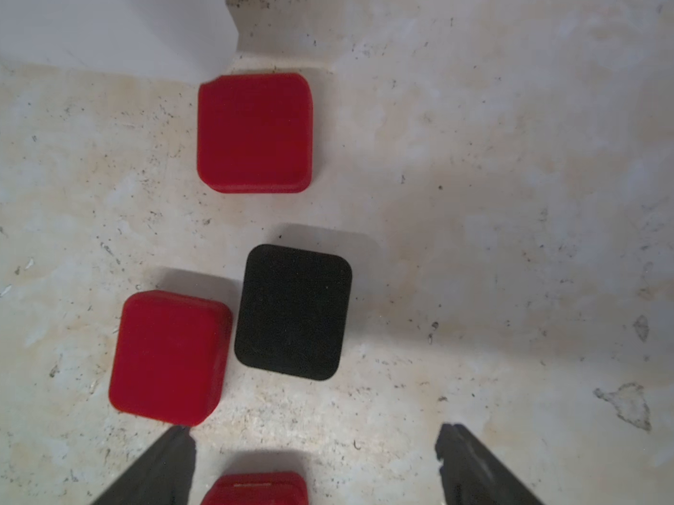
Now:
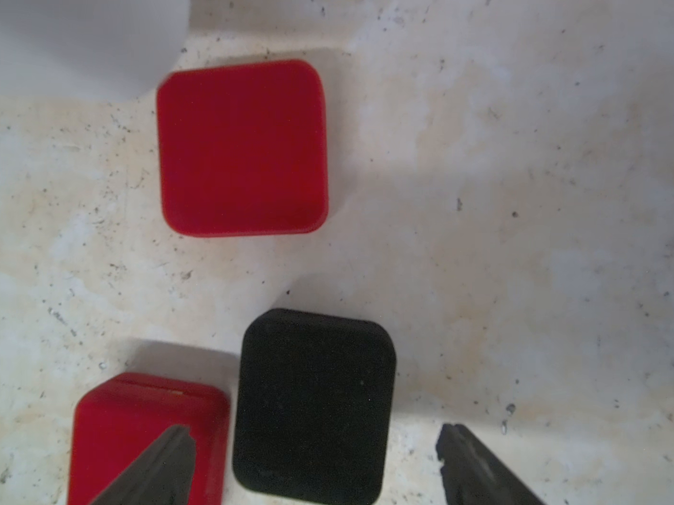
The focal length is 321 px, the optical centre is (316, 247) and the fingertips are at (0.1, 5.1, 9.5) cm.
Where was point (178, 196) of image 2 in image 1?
[208, 161]
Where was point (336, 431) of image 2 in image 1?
[308, 321]
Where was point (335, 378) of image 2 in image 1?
[309, 284]
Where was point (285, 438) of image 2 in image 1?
[273, 327]
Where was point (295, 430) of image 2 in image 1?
[280, 320]
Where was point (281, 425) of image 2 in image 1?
[270, 317]
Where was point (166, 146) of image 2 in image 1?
[202, 126]
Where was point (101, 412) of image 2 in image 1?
[141, 309]
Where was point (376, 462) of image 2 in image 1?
[335, 344]
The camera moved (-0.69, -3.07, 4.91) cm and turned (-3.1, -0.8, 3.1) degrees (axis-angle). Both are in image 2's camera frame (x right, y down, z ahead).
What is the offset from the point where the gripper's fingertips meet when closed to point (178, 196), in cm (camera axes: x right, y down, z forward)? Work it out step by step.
Match in image 1: (208, 161)
Lens distortion: small, but non-square pixels can throw off triangulation
Estimated depth ≈ 11.1 cm
Right of the camera ≈ -4.8 cm
Down from the camera ≈ -1.6 cm
From the fingertips = (right, down, depth) - fingertips = (-4.8, -1.6, 11.1) - (0.1, 5.1, 9.5) = (-4.9, -6.7, 1.6) cm
Would the fingertips close on that exact spot? no
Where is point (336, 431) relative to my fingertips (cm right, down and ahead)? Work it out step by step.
Match in image 1: (308, 321)
Lens distortion: small
With the camera's turn undone = (308, 321) rotated by (3.1, 0.8, -3.1) degrees = (316, 303)
Disparity in y = 303 - 431 = -128 px
Pixels from centre = 303 - 247 = 56 px
Depth = (focal length · move down - pixels from centre · move ahead) / disparity = (321 · (-3.07) - 56 · 4.91) / (-128) = (-985.47 - 274.96) / (-128) = -1260.43 / (-128) = 9.8 cm
Right of the camera ≈ 0.6 cm
Down from the camera ≈ 5.3 cm
From the fingertips = (right, down, depth) - fingertips = (0.6, 5.3, 9.8) - (0.1, 5.1, 9.5) = (0.5, 0.2, 0.3) cm
Would the fingertips close on that exact spot? yes
